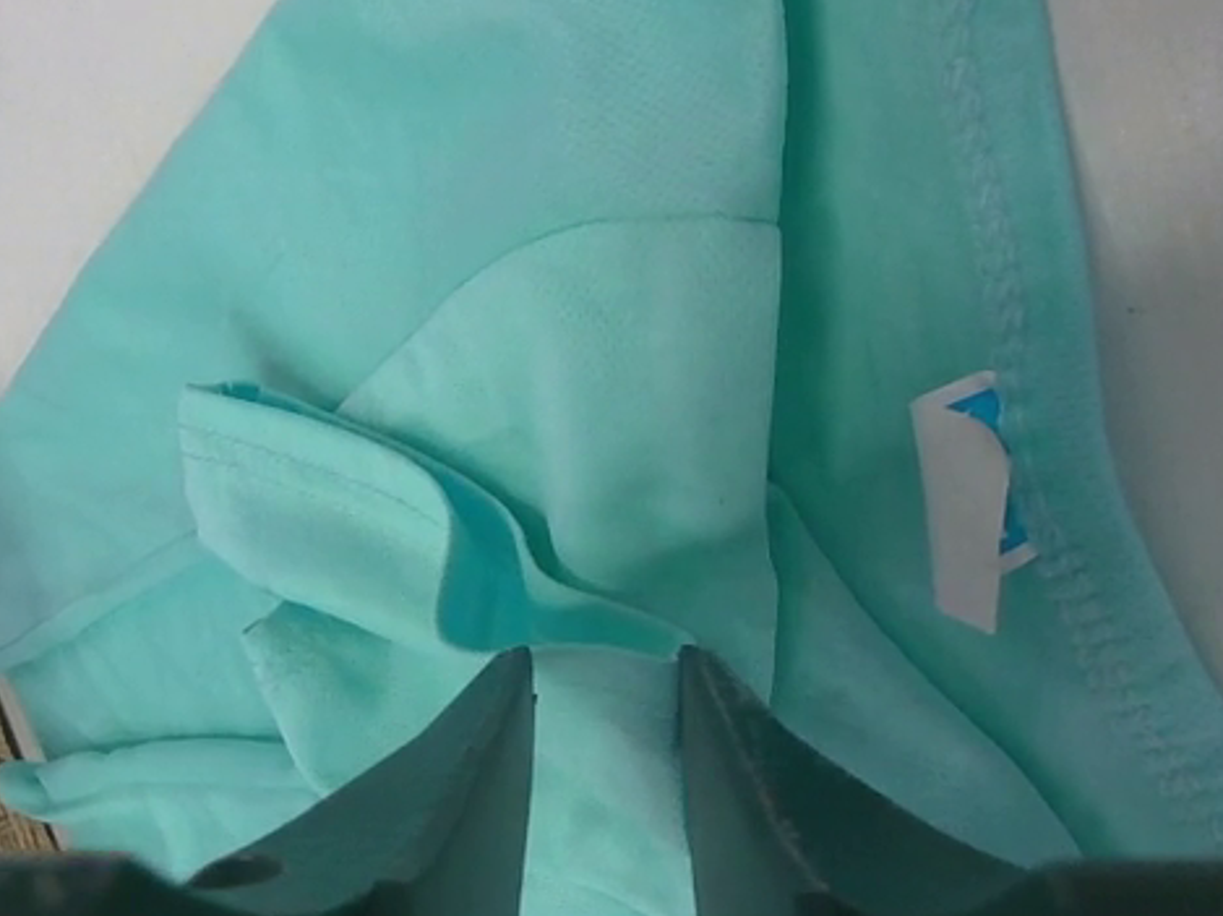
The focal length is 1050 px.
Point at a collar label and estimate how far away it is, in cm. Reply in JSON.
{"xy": [973, 499], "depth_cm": 12.8}
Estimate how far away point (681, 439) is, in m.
0.152
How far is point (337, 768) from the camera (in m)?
0.237
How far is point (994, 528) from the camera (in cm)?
12.6
